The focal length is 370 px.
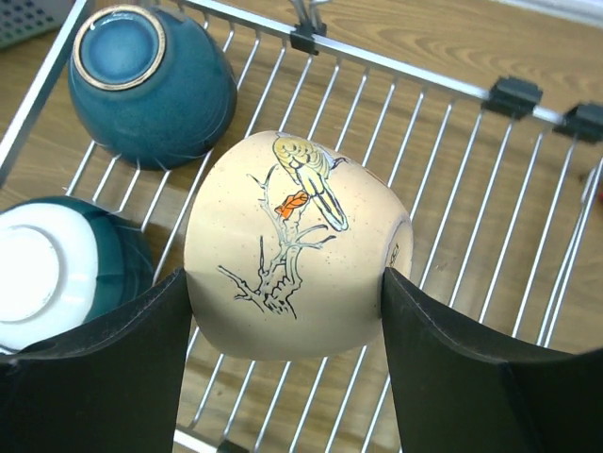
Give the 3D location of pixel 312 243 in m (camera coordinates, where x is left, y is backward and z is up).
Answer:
(-0.003, -0.127, -0.005)

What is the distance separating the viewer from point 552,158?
1.061ft

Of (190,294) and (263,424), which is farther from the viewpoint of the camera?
(263,424)

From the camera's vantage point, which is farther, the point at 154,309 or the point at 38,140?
the point at 38,140

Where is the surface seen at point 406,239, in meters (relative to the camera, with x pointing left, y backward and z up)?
(-0.043, -0.155, -0.005)

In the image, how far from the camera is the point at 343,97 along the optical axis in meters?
0.341

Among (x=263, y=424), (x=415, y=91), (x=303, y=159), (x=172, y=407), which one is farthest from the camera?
(x=415, y=91)

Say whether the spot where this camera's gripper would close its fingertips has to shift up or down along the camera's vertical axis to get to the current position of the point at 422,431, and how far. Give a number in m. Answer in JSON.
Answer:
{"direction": "down", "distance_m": 0.032}

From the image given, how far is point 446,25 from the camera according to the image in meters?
0.351

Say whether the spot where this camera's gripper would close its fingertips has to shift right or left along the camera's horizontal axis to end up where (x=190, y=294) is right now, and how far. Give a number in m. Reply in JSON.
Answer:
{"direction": "left", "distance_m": 0.035}

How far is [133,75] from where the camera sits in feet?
0.757

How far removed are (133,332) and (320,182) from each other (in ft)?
0.257

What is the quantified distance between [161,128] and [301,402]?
236 mm

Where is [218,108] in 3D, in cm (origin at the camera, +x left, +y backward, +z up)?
(6.3, -27.0, 8.8)

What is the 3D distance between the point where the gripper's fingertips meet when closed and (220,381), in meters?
0.202

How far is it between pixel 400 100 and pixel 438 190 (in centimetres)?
9.0

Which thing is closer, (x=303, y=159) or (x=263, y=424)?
(x=303, y=159)

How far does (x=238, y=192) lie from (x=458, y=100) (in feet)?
0.925

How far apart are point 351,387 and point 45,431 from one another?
26.9cm

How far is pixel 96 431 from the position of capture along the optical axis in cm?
7.4

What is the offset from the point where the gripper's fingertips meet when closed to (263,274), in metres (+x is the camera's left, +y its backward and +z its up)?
(0.008, 0.022, 0.004)

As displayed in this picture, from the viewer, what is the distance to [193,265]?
0.435ft

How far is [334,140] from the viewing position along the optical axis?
33.5 centimetres

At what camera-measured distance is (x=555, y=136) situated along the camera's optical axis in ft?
1.070

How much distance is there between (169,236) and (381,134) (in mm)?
211

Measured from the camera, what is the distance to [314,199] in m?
0.131

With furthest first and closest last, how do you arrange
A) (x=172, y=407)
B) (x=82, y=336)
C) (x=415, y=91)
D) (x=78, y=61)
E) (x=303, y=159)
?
(x=415, y=91)
(x=78, y=61)
(x=303, y=159)
(x=172, y=407)
(x=82, y=336)
